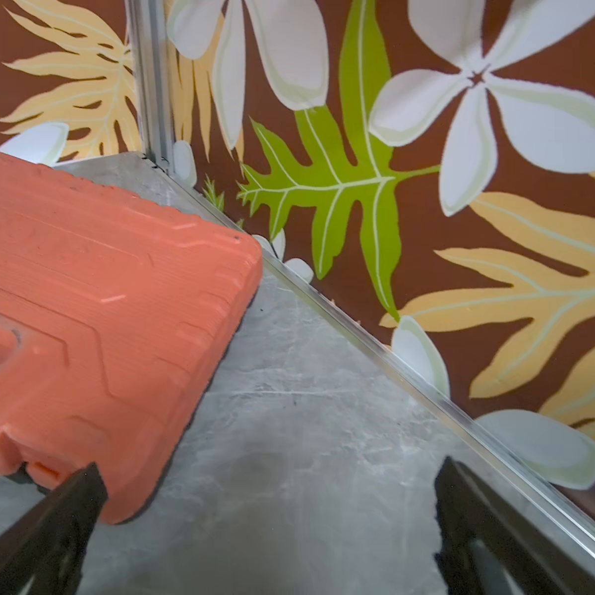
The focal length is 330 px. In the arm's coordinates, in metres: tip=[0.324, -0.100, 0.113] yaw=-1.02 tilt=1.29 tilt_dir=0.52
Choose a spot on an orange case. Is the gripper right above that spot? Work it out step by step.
Orange case: pixel (82, 286)
Spot straight below the gripper: (249, 572)
Offset right in the picture ≈ -0.109 m
Offset up in the picture ≈ 0.114 m
Picture right, in the arm's axes = (cos(yaw), sin(yaw)) = (cos(-1.02), sin(-1.02)) = (0.523, -0.852)
Picture up, in the arm's axes = (-sin(yaw), cos(yaw)) = (0.852, 0.523)
Move = offset right × picture right + offset up × picture up = -0.109 × (0.523, -0.852) + 0.114 × (0.852, 0.523) = (0.040, 0.152) m
New position = tip + move = (0.324, -0.100) + (0.040, 0.152) = (0.364, 0.052) m
Length of the move = √(0.040² + 0.152²) = 0.157 m
Lined up (within 0.02 m)? 0.157 ≥ 0.02, so no
